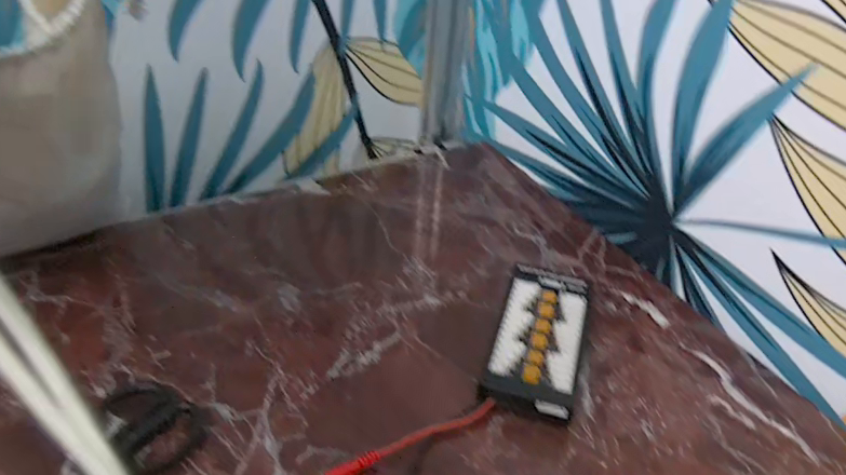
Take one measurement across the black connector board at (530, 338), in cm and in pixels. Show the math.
True size ≈ 6.6 cm
Endpoints: (497, 328), (584, 354)
Size in pixels = √((584 - 497)² + (354 - 328)²) = 91 px
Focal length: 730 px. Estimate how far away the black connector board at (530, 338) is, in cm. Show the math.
Depth = focal length · true size / size in pixels = 730 · 6.6 / 91 = 52.9 cm
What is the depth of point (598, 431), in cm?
50.2
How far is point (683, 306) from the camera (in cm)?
62.6
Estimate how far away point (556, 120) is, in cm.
69.4
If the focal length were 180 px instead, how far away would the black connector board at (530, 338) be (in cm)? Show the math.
Depth = focal length · true size / size in pixels = 180 · 6.6 / 91 = 13.1 cm
